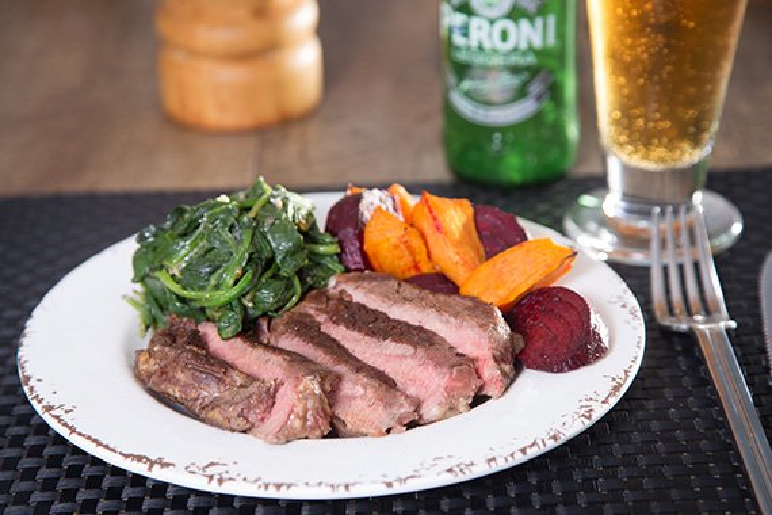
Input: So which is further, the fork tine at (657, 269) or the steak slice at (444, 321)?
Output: fork tine
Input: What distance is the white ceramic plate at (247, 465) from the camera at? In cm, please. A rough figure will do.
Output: 66
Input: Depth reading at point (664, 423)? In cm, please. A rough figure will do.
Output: 74
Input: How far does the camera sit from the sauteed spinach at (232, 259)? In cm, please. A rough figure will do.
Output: 76
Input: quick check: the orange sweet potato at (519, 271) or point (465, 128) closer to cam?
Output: orange sweet potato at (519, 271)
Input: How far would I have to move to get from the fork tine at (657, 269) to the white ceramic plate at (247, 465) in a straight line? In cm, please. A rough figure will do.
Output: 27
